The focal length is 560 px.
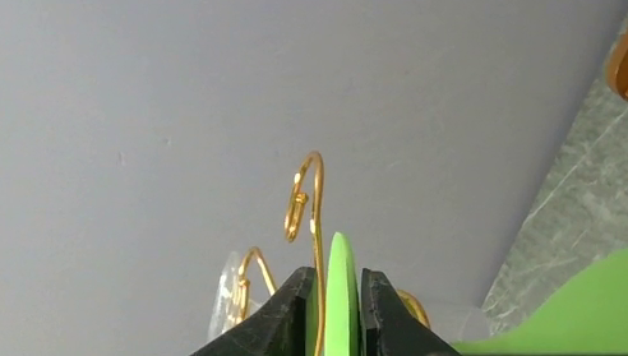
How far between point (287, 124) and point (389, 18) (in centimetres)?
15.1

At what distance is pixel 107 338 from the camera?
673 millimetres

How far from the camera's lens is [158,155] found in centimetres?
59.4

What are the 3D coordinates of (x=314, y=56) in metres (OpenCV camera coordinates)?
(0.002, -0.123, 0.572)

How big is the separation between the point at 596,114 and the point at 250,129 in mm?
366

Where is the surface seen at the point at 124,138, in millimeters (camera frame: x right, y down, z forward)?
(-191, -39, 584)

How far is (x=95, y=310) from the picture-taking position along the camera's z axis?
65.7 centimetres

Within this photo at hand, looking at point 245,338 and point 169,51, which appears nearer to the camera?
point 245,338

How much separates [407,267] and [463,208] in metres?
0.10

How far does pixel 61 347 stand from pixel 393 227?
0.42 m

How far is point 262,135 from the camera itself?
597 millimetres

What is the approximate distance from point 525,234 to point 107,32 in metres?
0.49

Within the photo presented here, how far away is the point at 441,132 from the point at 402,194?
8.4 centimetres

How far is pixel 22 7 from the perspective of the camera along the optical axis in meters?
0.53

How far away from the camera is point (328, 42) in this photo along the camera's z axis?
1.864 feet

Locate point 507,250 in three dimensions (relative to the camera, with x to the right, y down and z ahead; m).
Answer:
(0.237, 0.089, 0.656)

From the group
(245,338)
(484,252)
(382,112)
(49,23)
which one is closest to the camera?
(245,338)

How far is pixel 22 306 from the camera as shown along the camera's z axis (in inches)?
25.53

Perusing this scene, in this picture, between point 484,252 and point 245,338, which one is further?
point 484,252

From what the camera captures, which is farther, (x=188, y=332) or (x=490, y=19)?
(x=188, y=332)

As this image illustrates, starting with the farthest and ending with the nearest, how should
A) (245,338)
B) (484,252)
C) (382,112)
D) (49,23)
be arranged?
(484,252) → (382,112) → (49,23) → (245,338)

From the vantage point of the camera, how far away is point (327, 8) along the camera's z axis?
0.56 meters

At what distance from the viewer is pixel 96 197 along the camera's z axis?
60.5 centimetres
